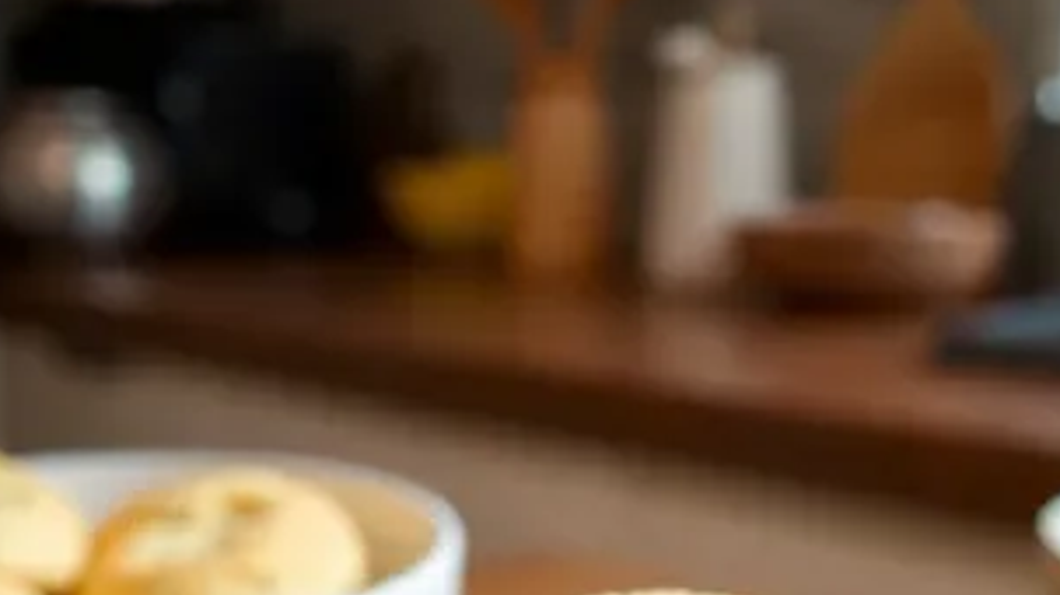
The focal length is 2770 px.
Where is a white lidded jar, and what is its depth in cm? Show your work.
Pixel: (711, 155)
Edge pixels: (687, 288), (732, 29)
Apparent size = √((732 − 687)² + (288 − 29)²) = 263 px
Physical size ≈ 19.9 cm
Depth = focal length × physical size ÷ apparent size = 2770 × 19.9 ÷ 263 = 209.6 cm
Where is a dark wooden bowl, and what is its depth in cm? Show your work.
Pixel: (872, 253)
Edge pixels: (739, 257), (1005, 253)
Apparent size = √((1005 − 739)² + (257 − 253)²) = 266 px
Physical size ≈ 18.4 cm
Depth = focal length × physical size ÷ apparent size = 2770 × 18.4 ÷ 266 = 191.6 cm
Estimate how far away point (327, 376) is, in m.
1.912
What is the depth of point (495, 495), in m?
1.850
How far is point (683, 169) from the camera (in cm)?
209.7
